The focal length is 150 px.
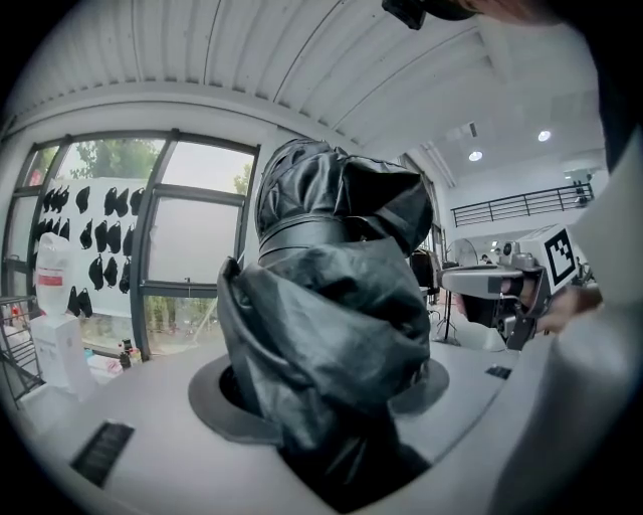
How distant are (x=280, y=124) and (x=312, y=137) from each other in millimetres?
379

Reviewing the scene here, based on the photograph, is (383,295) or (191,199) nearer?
(383,295)

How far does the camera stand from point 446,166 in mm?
4015

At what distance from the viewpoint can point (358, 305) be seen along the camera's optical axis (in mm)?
59

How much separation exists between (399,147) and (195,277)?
2521 millimetres

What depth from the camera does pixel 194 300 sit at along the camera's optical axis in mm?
1090

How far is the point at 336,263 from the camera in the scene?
60mm

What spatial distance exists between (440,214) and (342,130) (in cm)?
525.8

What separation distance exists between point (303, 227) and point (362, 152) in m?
2.281

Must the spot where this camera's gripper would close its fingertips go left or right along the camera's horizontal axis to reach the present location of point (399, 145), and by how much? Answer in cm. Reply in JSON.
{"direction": "right", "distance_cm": 92.1}

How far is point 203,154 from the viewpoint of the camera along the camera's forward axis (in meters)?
1.139

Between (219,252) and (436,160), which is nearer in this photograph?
(219,252)

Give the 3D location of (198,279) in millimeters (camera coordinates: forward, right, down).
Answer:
(1120, -1069, 189)

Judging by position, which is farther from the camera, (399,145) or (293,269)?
(399,145)

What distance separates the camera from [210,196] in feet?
3.793

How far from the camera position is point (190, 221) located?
3.577 ft

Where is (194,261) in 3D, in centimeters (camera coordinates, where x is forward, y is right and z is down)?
(110.8, -110.1, 3.0)

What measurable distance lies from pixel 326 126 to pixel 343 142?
285mm

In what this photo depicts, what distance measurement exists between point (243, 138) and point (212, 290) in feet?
5.114

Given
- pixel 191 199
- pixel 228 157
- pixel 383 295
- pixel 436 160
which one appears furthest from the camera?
pixel 436 160

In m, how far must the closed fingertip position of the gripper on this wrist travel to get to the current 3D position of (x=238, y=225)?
1.470

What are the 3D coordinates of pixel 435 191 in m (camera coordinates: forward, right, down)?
(4.741, 4.434, -2.543)

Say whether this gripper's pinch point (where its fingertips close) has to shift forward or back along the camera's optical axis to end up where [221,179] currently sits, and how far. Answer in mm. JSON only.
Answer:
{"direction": "forward", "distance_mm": 1140}

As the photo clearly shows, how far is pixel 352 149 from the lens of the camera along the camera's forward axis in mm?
1686

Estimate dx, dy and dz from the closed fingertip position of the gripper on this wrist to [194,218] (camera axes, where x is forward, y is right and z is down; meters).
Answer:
(1.000, -1.133, -0.402)

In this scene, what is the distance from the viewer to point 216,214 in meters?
1.224

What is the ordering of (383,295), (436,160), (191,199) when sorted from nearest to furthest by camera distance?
1. (383,295)
2. (191,199)
3. (436,160)
